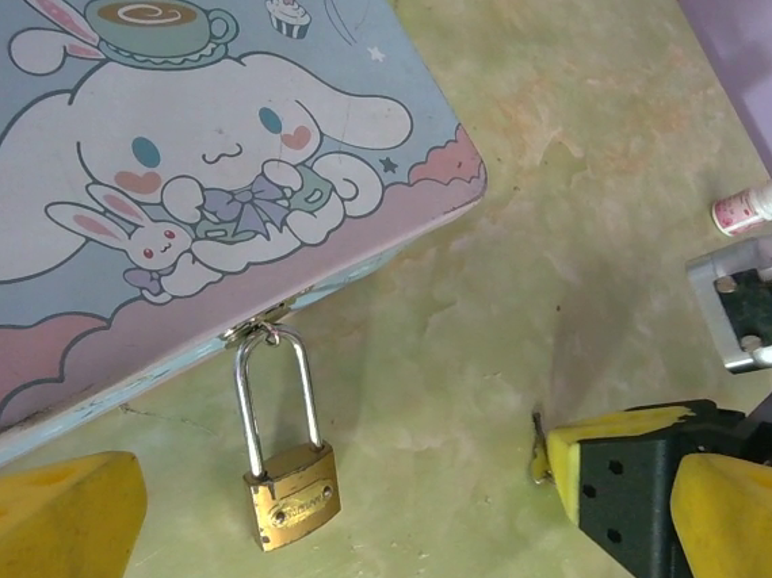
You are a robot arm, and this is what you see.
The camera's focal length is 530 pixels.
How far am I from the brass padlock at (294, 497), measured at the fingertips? 9.1 centimetres.
